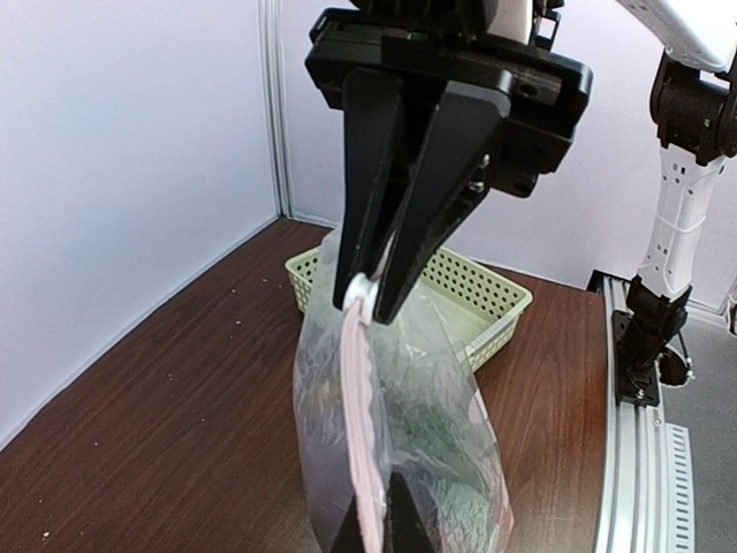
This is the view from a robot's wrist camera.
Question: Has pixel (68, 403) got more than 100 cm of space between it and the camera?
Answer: no

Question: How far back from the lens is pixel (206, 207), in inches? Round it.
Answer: approximately 27 in

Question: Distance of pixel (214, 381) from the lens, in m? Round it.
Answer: approximately 0.47 m

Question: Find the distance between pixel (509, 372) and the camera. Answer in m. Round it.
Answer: approximately 0.49 m

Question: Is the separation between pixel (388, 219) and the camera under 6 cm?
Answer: no

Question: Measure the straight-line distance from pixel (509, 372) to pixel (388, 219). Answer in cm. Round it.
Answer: approximately 42 cm

